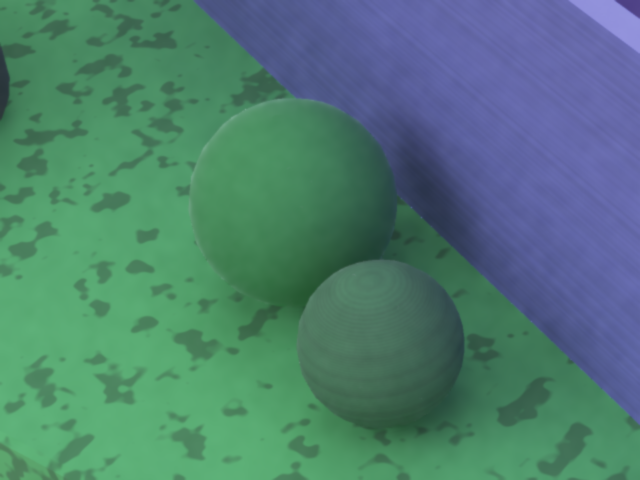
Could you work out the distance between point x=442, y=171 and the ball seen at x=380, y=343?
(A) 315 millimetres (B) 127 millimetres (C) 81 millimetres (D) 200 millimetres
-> C
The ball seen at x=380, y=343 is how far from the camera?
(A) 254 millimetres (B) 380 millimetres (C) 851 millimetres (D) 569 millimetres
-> D
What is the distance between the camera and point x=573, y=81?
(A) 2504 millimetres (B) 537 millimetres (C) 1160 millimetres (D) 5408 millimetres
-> B
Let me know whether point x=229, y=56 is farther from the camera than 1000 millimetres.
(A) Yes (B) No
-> B
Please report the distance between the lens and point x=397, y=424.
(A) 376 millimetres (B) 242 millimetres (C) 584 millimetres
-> C
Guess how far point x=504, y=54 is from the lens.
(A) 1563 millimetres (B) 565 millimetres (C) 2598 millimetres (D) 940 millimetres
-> B
